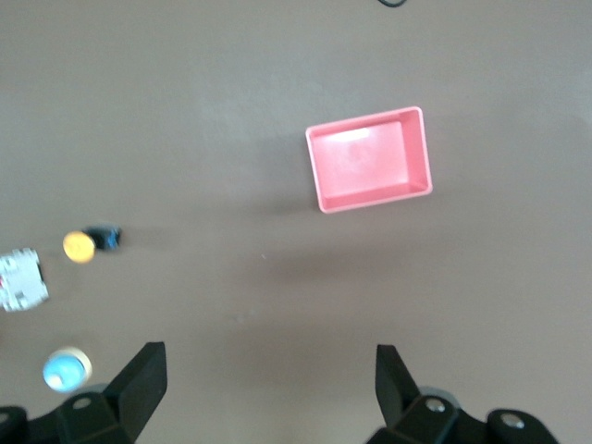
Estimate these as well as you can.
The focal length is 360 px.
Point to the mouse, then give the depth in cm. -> can't see any mouse
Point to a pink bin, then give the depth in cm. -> (370,161), 51.7 cm
